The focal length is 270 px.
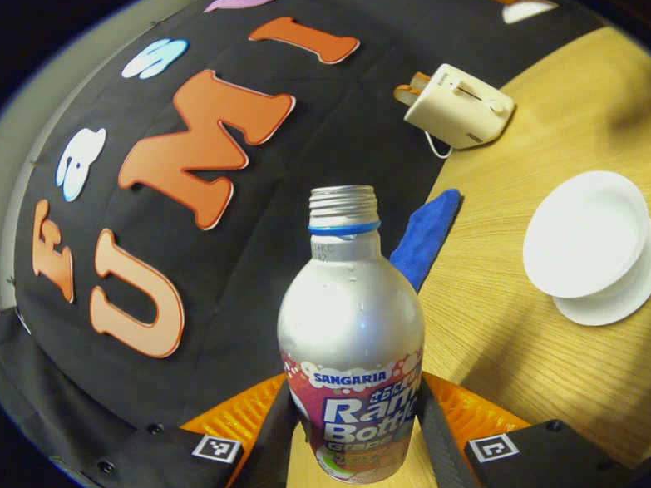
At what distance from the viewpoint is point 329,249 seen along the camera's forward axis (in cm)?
9.5

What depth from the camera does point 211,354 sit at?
507mm

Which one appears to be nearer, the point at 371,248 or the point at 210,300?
the point at 371,248

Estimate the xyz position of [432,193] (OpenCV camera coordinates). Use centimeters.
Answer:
(23.2, -13.1, 54.1)

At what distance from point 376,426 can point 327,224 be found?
0.096 meters

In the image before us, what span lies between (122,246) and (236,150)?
350mm

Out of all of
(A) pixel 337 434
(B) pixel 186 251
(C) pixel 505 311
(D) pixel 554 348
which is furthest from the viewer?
(B) pixel 186 251

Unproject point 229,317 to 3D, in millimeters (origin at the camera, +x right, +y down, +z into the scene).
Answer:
(-203, 170, 510)

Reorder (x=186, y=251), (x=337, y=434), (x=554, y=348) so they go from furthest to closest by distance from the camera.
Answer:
(x=186, y=251) → (x=554, y=348) → (x=337, y=434)

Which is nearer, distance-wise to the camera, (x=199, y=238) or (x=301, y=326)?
(x=301, y=326)

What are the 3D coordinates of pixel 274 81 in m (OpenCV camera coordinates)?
(-0.130, -0.442, 0.517)

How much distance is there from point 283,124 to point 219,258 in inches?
13.58

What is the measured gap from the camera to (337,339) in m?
0.082

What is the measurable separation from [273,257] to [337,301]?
1.447ft

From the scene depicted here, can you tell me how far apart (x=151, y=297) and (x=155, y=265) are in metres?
0.082

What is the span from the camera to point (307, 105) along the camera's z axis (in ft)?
1.727

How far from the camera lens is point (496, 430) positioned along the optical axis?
2.36 inches

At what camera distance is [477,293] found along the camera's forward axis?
0.764 ft

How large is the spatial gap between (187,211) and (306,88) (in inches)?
16.20

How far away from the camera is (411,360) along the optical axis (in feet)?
0.288

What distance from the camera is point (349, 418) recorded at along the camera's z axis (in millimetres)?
83

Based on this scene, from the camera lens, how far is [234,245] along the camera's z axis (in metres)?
0.506

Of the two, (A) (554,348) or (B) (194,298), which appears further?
(B) (194,298)
